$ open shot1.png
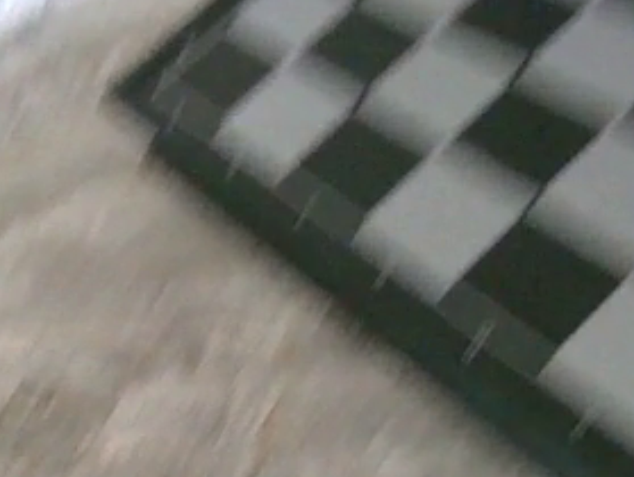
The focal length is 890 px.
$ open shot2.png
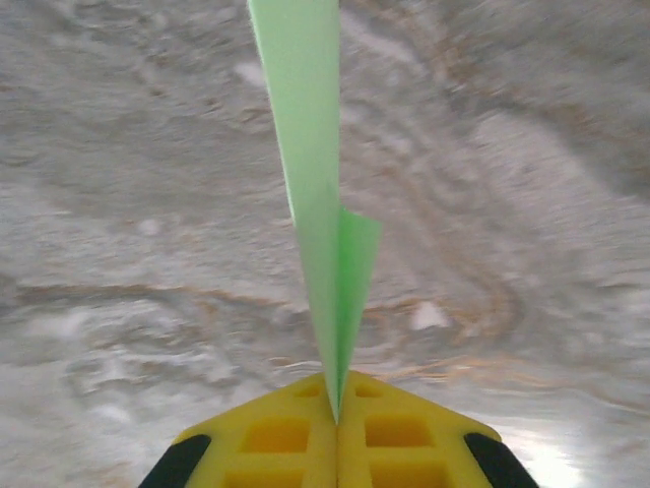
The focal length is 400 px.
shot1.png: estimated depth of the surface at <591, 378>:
24.8cm.
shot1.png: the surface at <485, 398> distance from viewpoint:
25.4cm.
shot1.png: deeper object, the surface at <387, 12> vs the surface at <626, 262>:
The surface at <387, 12>.
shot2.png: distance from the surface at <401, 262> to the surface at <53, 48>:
25.1cm.
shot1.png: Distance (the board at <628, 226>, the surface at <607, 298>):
2.5cm.
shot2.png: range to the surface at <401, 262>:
24.4cm.
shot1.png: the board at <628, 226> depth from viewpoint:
27.3cm.
